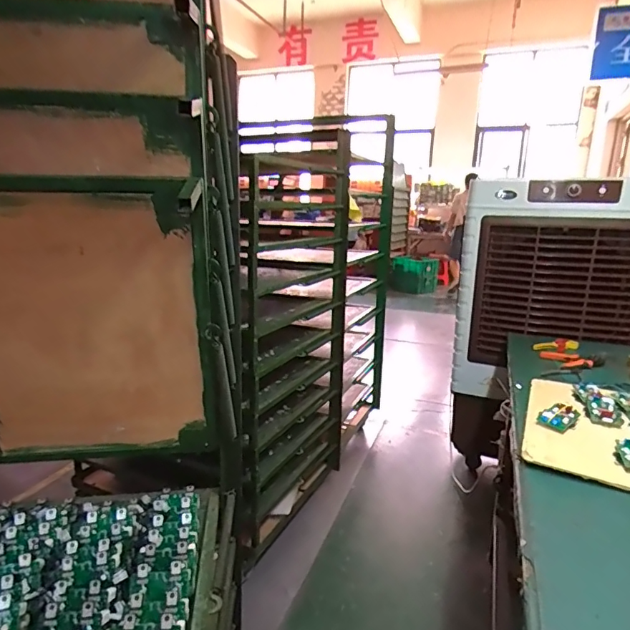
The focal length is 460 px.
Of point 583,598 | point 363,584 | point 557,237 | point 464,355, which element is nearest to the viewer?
point 583,598

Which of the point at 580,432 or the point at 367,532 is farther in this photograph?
the point at 367,532

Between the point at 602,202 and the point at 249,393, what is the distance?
55.46 inches

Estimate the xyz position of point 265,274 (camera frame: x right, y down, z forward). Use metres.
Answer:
(-0.180, -0.146, 1.655)

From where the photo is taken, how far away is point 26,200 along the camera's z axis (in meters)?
0.700

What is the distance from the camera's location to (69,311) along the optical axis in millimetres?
786

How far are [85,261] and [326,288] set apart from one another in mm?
1402

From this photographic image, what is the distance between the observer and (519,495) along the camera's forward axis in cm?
80.0

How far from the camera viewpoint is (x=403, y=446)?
236.5 centimetres

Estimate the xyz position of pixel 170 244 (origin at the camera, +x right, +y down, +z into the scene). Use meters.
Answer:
(-0.236, -0.115, 0.746)

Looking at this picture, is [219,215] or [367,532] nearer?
[219,215]

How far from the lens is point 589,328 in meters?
1.741

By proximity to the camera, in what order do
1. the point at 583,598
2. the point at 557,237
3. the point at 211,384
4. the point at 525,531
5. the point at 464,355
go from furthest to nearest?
the point at 464,355
the point at 557,237
the point at 211,384
the point at 525,531
the point at 583,598

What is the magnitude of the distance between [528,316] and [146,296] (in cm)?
153.8

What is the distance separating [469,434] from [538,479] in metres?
1.272

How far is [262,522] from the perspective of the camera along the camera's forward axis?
1541 millimetres

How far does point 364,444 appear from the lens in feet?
7.547

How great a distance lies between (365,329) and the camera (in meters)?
2.255

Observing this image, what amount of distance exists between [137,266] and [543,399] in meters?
0.985

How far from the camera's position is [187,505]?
841mm

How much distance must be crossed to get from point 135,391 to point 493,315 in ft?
4.890

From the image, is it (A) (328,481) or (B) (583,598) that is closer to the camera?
(B) (583,598)

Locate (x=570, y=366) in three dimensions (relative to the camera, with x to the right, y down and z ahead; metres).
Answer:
(0.792, 0.158, 1.413)
